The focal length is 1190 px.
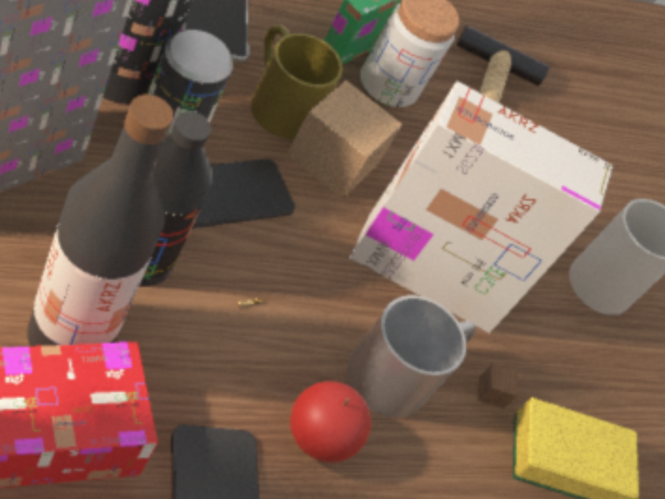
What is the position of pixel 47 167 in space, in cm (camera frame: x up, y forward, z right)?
(7.7, 111.0, -26.8)

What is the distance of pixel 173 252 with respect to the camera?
3.466 feet

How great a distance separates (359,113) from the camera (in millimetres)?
1217

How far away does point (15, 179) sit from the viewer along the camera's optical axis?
1088 mm

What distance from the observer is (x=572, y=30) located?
1546 millimetres

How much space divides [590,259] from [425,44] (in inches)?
11.15

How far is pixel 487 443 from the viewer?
1.13 m

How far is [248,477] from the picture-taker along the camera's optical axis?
100.5cm

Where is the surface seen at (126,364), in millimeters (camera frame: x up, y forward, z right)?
(-94, 960, -168)

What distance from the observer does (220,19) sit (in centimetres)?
131.6

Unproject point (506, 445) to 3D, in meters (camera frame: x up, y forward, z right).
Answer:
(-0.185, 1.133, 0.163)

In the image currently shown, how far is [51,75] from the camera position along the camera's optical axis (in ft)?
3.26

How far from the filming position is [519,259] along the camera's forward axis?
3.679 feet
